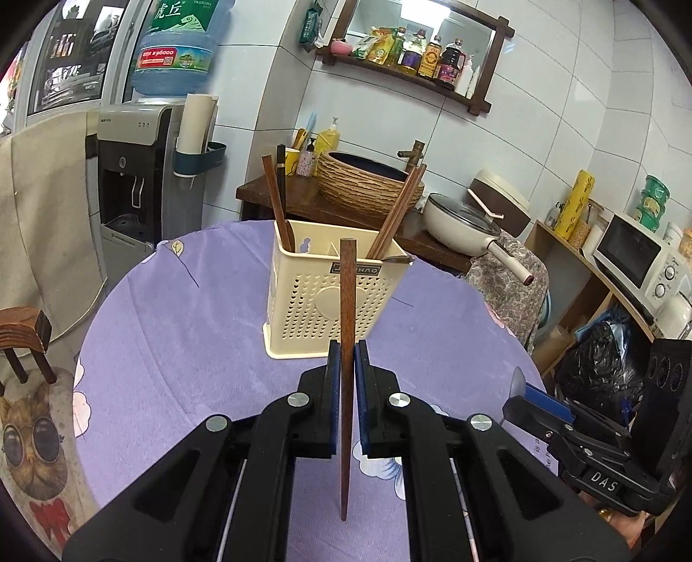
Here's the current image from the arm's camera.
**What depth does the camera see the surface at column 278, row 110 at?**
roughly 81.2 cm

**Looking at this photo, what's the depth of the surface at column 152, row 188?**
roughly 55.5 cm

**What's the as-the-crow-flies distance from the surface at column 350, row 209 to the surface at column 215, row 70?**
roughly 69.0 cm

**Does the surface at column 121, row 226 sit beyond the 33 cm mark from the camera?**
yes

